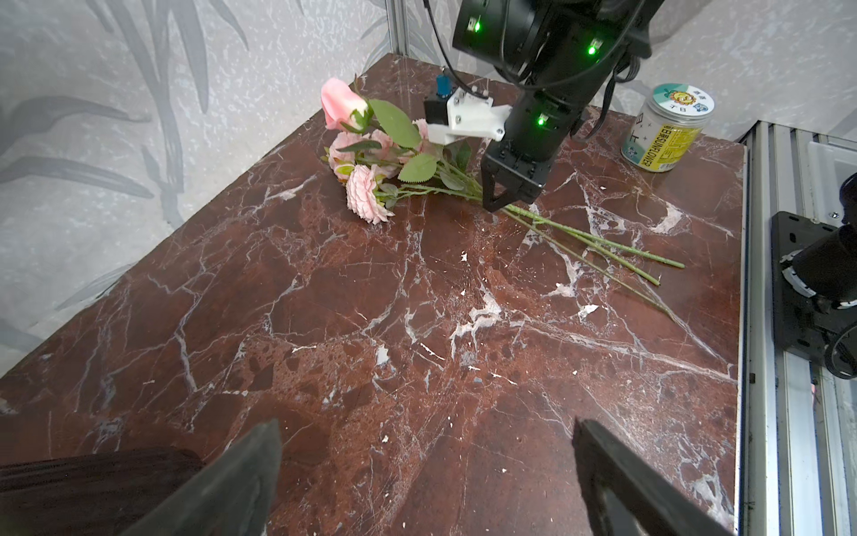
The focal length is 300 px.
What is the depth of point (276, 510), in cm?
26.7
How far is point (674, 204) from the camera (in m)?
0.43
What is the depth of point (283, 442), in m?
0.29
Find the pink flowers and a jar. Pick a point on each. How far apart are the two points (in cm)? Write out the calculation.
Pink flowers: at (369, 202), depth ~ 39.4 cm
Jar: at (663, 135), depth ~ 42.3 cm
Offset across the image ~ 42.2 cm
Depth offset = 42.3 - 39.4 = 2.9 cm
Total distance = sqrt(offset across the image**2 + depth offset**2) = sqrt(42.2**2 + 2.9**2) = 42.3 cm
